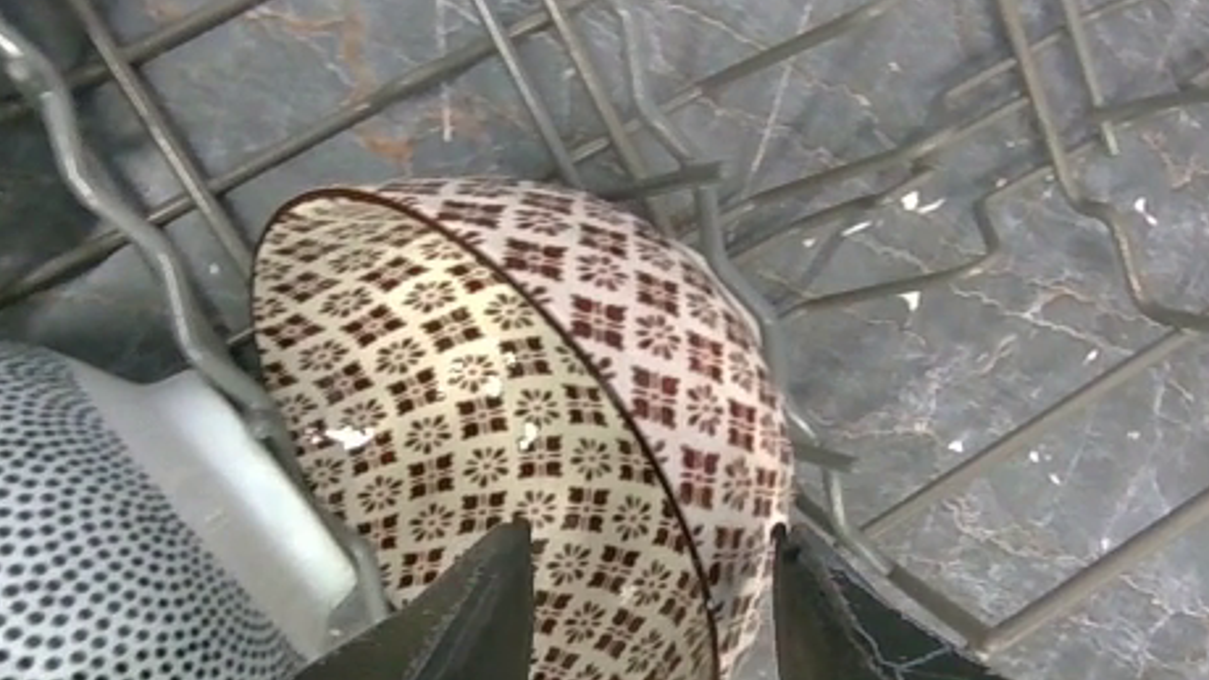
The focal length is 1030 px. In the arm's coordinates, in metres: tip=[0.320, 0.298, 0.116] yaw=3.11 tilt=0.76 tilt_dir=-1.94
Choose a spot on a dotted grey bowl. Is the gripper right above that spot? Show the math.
Dotted grey bowl: at (19, 592)
Spot straight below the gripper: (562, 477)
Gap right in the picture ~ -0.081 m
Gap up in the picture ~ 0.002 m
Picture right, in the arm's axes = (cos(yaw), sin(yaw)) = (cos(3.11), sin(3.11)) = (-1.000, 0.032)
Picture up, in the arm's axes = (-sin(yaw), cos(yaw)) = (-0.032, -1.000)
Move = gap right * picture right + gap up * picture up = -0.081 * (-1.000, 0.032) + 0.002 * (-0.032, -1.000) = (0.081, -0.005) m
Target = tip + move = (0.320, 0.298) + (0.081, -0.005) = (0.401, 0.293) m
Length of the move = sqrt(0.081**2 + (-0.005)**2) = 0.081 m
Lined up (within 0.02 m)? 0.081 >= 0.02, so no
